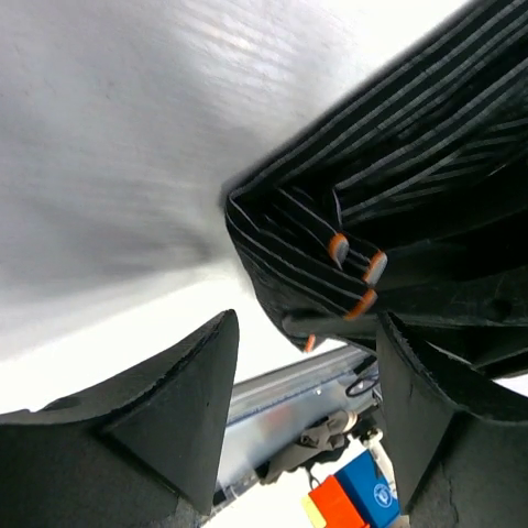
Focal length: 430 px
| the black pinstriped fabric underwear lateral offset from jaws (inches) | 2.5 right |
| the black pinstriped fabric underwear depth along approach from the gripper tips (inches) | 2.2 |
